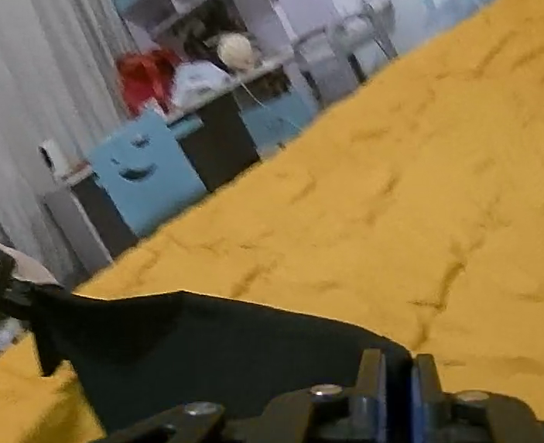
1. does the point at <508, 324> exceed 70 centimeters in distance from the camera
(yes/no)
No.
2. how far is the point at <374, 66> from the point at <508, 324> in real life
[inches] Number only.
70.0
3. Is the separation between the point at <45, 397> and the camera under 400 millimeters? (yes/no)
No.
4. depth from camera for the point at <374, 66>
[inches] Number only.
83.3
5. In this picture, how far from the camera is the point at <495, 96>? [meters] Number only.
1.110
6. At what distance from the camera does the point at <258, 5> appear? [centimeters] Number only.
251.6
